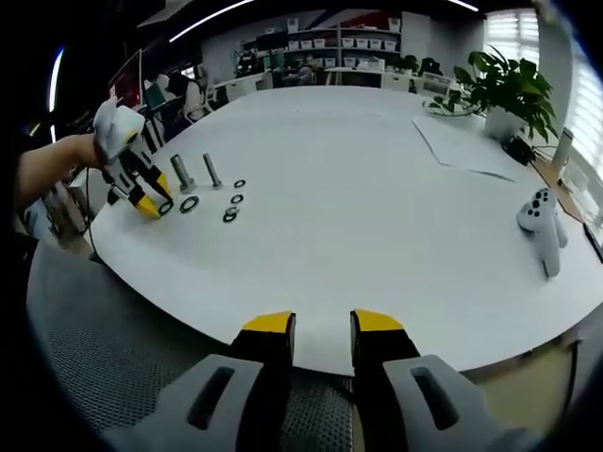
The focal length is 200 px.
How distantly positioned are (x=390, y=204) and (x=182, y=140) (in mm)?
657

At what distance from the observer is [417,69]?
202.8 centimetres

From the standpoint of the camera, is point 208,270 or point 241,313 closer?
point 241,313

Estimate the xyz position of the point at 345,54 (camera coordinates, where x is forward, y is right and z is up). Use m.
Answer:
(3.381, 0.988, 4.175)

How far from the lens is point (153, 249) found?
0.723 feet

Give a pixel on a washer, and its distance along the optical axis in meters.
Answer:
[165, 208], 0.280 meters

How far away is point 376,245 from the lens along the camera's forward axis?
186 mm

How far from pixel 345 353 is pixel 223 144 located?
18.27 inches

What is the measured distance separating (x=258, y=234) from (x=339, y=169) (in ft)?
0.505

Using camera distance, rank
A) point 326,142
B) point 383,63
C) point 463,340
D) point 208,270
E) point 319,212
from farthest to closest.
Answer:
point 383,63 → point 326,142 → point 319,212 → point 208,270 → point 463,340

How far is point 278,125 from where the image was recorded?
0.452 meters

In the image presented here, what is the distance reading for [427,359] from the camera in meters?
0.051

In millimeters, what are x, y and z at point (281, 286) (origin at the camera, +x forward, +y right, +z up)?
(171, -18, -54)

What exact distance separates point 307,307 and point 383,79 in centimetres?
302.1

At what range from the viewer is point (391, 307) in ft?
0.470

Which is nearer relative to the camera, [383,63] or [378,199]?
[378,199]

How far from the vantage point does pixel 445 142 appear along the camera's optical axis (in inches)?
13.19

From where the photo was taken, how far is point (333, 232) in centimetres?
20.4

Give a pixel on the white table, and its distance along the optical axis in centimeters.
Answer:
[377, 207], 22.1 centimeters
